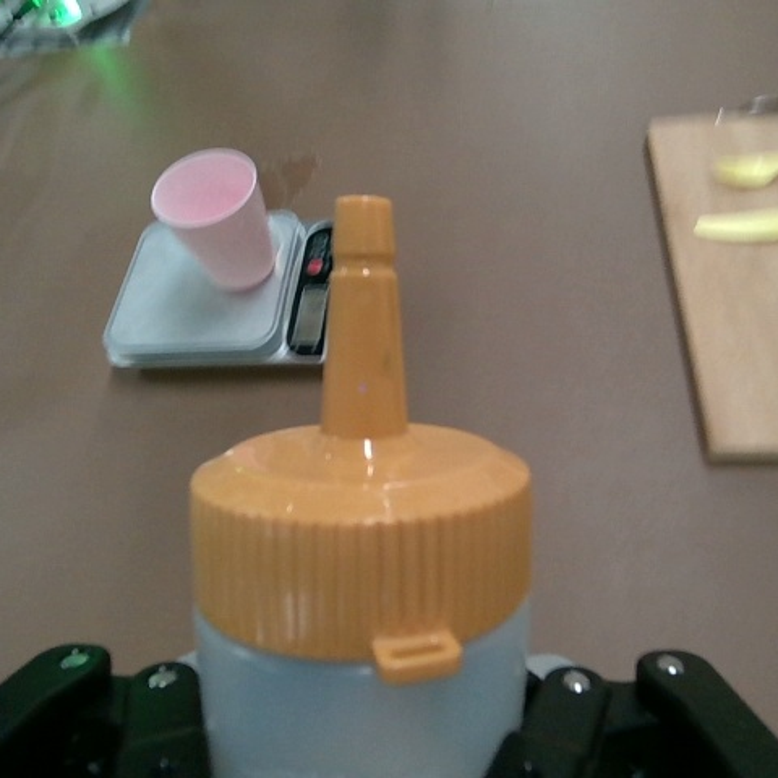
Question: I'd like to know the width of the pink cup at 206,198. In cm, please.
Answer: About 6.6 cm

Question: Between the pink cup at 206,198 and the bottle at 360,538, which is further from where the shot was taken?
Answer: The pink cup

